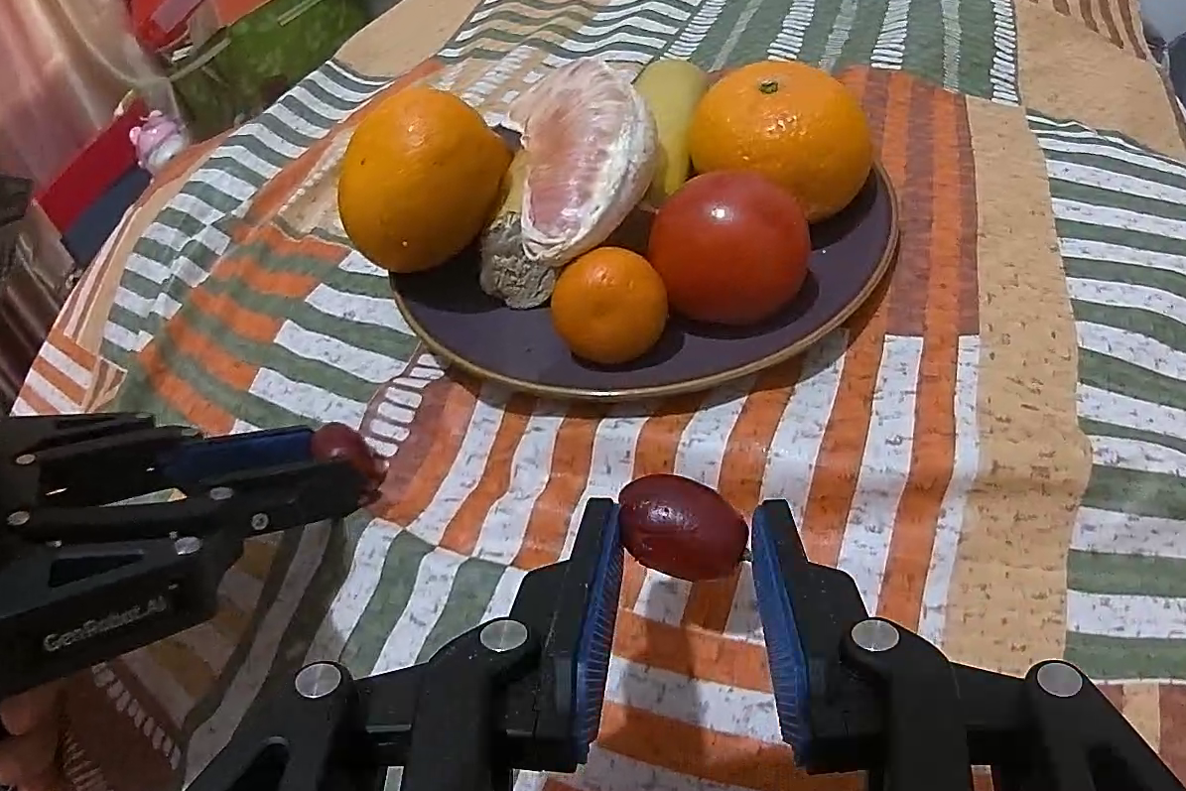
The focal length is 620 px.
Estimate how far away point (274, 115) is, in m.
0.337
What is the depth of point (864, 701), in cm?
6.9
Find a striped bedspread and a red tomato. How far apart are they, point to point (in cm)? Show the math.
Striped bedspread: at (1093, 433), depth: about 14.6 cm
Red tomato: at (728, 240), depth: about 16.8 cm
Difference in the image plane: about 11.7 cm
Depth difference = 16.8 - 14.6 = 2.2 cm
Total distance = sqrt(difference in the image plane^2 + depth difference^2) = sqrt(11.7^2 + 2.2^2) = 11.9 cm
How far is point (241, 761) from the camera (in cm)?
4.6
